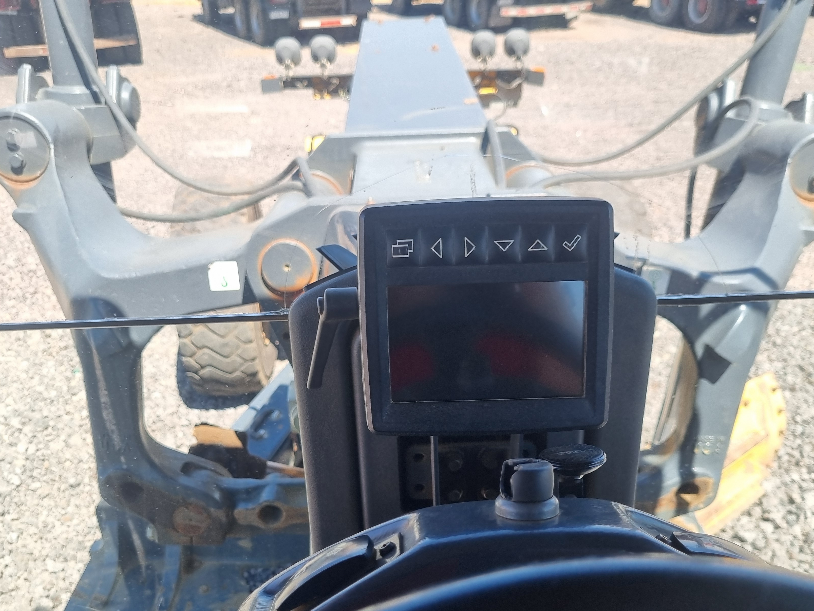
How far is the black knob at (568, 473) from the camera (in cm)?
52.2
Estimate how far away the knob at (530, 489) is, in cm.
50.5
